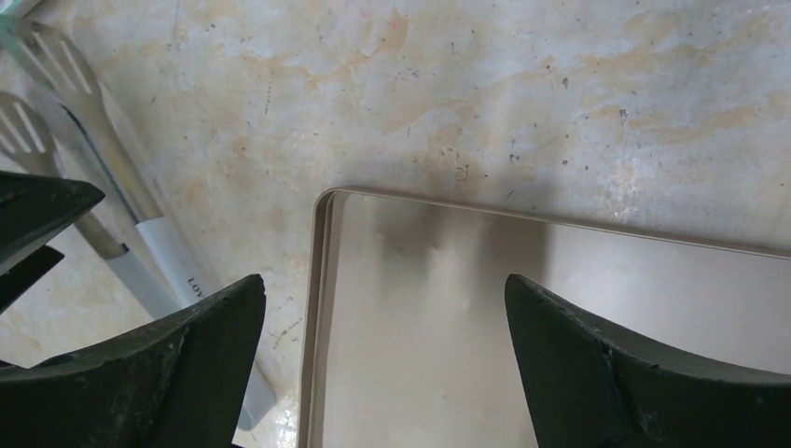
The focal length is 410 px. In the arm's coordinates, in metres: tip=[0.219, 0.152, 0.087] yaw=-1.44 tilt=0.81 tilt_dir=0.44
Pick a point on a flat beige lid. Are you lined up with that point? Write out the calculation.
Flat beige lid: pixel (429, 327)
Where the gripper would land, going straight down: (428, 250)
Gap right in the image ≈ 0.000 m
Gap up in the image ≈ -0.044 m
Image right, in the arm's axes = (cos(yaw), sin(yaw)) = (cos(-1.44), sin(-1.44)) = (0.130, -0.991)
Image up, in the arm's axes = (-sin(yaw), cos(yaw)) = (0.991, 0.130)
Move = gap right · image right + gap up · image up = 0.000 · (0.130, -0.991) + (-0.044) · (0.991, 0.130) = (-0.044, -0.006) m
New position = tip + move = (0.219, 0.152) + (-0.044, -0.006) = (0.175, 0.146) m
Length of the move = √((-0.044)² + (-0.006)²) = 0.044 m
Lined up (within 0.02 m)? 0.044 ≥ 0.02, so no
